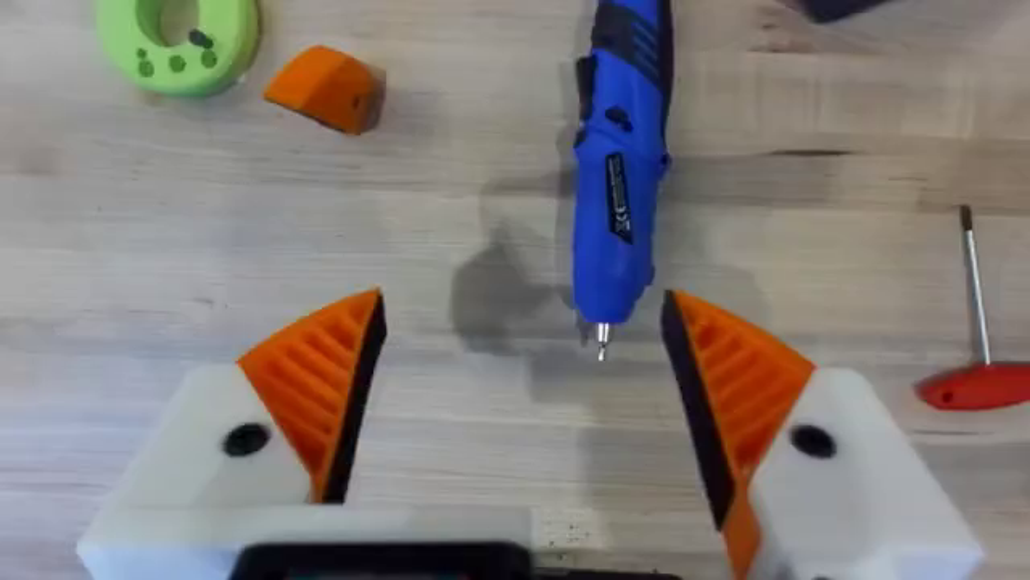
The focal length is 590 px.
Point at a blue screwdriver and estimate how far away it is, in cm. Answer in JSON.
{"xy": [623, 74], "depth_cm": 32.0}
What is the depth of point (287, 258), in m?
0.374
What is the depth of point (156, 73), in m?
0.342
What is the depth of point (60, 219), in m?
0.375
